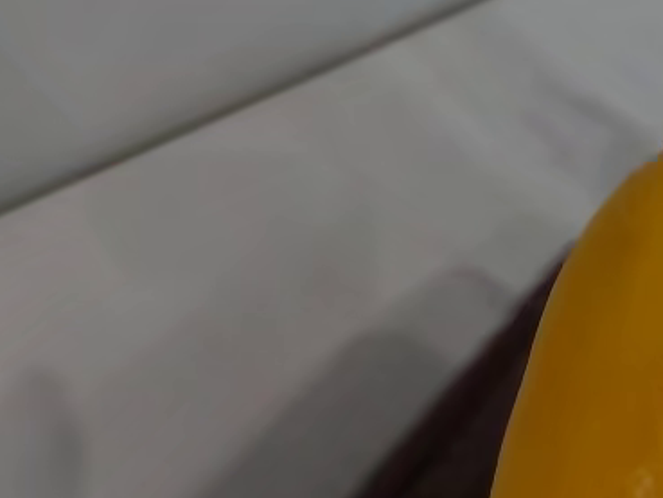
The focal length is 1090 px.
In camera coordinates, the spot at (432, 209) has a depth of 63 cm.
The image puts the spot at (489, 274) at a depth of 62 cm.
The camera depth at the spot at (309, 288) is 56 cm.
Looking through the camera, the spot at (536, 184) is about 68 cm away.
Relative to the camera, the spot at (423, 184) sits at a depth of 64 cm.
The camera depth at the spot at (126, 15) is 48 cm.
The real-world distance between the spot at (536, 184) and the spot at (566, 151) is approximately 5 cm.
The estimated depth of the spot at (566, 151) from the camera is 72 cm.
